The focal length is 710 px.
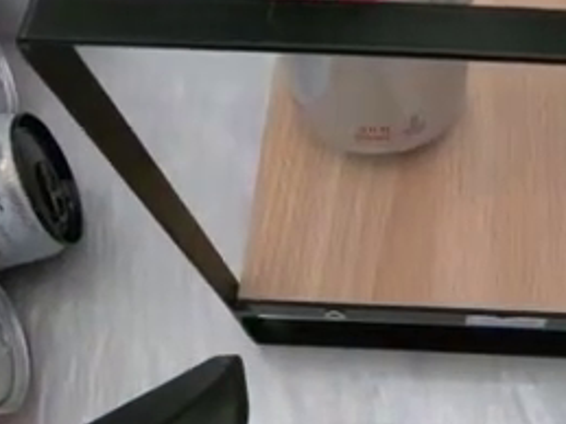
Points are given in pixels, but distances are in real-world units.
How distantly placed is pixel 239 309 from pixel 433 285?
0.068 metres

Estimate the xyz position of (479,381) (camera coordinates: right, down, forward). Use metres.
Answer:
(0.076, 0.065, 0.263)

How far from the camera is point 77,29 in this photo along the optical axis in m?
0.131

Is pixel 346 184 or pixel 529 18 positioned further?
pixel 346 184

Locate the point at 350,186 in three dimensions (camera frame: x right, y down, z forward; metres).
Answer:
(0.025, -0.009, 0.261)

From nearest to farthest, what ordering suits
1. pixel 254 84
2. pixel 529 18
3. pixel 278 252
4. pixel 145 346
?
pixel 529 18 < pixel 278 252 < pixel 145 346 < pixel 254 84

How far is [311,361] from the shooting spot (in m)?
0.280

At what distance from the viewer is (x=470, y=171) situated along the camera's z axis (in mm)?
254

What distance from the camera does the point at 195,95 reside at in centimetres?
35.5

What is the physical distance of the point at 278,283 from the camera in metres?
0.247

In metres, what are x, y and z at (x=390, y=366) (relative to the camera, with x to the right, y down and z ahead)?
(0.042, 0.060, 0.273)

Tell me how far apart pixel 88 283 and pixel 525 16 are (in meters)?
0.240

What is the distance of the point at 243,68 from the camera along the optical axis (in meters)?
0.358

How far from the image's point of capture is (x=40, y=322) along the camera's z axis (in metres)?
0.311

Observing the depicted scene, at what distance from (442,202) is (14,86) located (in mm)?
211

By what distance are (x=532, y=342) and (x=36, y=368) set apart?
196 mm

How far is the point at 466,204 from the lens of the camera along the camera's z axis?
248 mm

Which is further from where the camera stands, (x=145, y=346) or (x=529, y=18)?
(x=145, y=346)

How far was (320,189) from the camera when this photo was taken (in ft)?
0.862

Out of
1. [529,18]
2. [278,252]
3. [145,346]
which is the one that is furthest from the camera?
[145,346]

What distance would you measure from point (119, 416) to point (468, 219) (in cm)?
18.1

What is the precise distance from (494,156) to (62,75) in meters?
0.163

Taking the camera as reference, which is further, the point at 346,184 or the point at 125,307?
the point at 125,307
